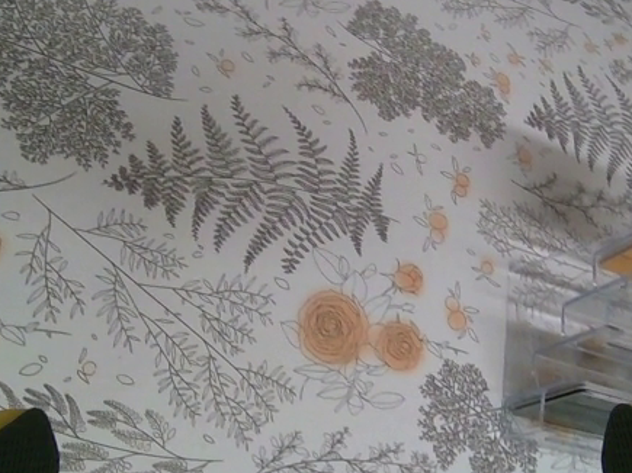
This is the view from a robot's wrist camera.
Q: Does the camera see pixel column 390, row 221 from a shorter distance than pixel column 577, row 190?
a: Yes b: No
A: a
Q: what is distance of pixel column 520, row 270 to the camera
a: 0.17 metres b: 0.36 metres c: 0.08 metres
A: b
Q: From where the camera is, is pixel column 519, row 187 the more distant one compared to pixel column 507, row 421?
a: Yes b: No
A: a
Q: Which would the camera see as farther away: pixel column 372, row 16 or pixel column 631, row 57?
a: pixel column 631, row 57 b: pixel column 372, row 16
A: a
